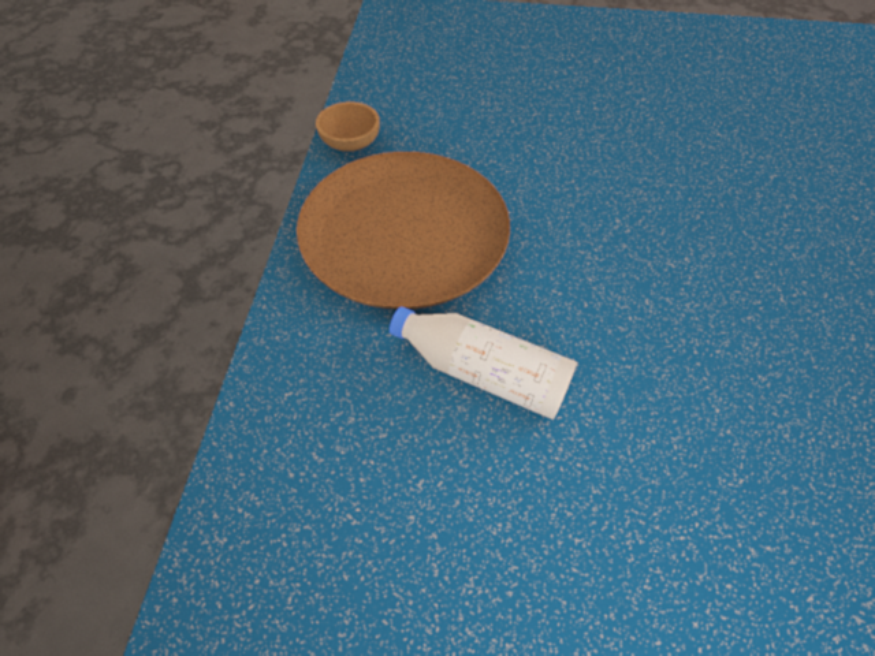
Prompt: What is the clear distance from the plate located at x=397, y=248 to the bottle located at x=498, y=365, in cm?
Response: 0.8 centimeters

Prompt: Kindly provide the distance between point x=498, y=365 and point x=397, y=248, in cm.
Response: 21.9 centimeters

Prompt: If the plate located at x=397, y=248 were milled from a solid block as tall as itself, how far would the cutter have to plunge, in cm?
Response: 2.0 centimeters

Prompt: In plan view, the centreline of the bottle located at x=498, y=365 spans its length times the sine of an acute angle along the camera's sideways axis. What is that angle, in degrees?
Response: 65°

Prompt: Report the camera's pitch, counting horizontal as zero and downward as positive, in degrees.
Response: 57°

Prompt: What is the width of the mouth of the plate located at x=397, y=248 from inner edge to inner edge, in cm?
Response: 24.9 centimeters

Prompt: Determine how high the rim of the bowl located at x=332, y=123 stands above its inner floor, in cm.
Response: 3.1 centimeters

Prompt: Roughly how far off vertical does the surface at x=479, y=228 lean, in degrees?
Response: 90°

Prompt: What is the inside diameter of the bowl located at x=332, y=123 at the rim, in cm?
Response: 7.6 centimeters

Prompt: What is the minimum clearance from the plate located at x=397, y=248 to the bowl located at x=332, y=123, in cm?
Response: 2.7 centimeters

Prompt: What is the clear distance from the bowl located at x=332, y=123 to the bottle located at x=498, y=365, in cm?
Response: 27.8 centimeters

